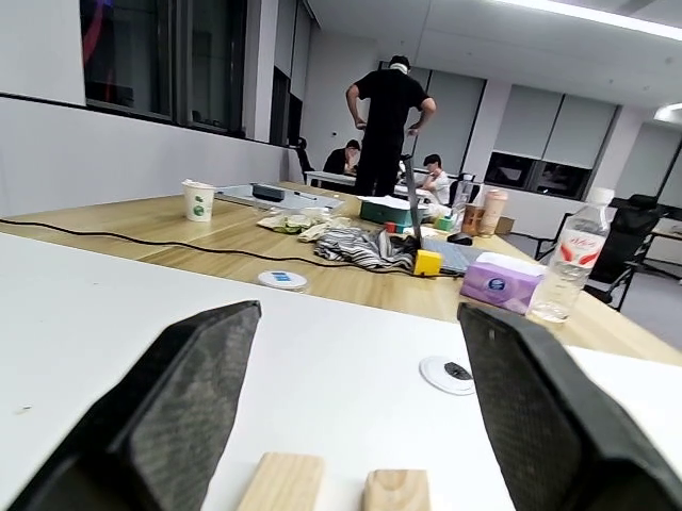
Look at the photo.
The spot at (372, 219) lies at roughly 1076 mm from the camera.
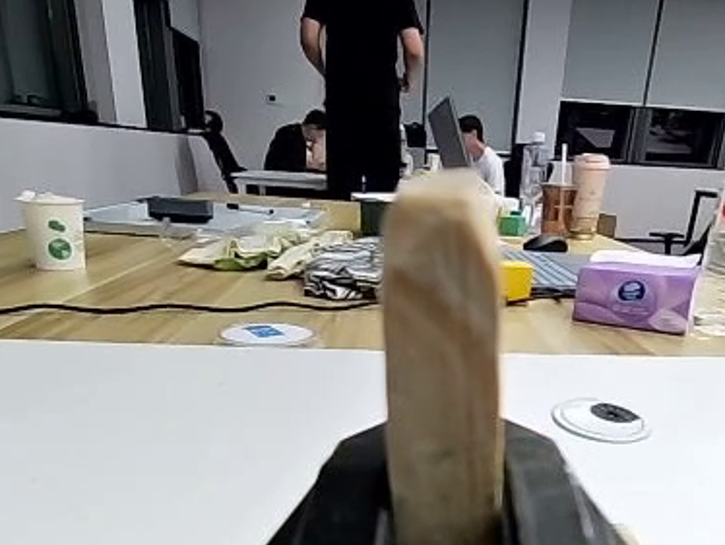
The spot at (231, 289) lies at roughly 623 mm from the camera.
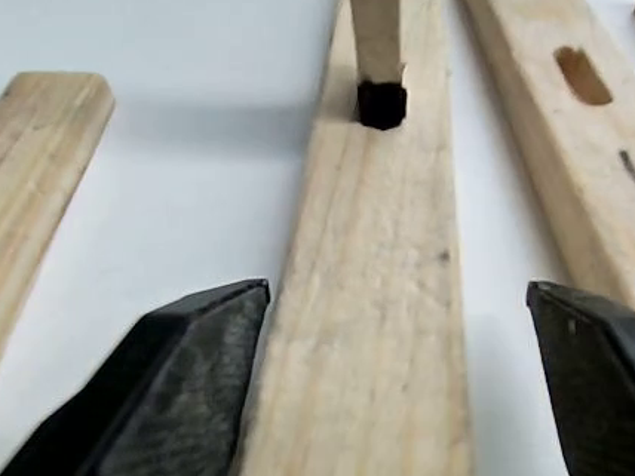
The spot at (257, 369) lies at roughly 95 mm from the camera.
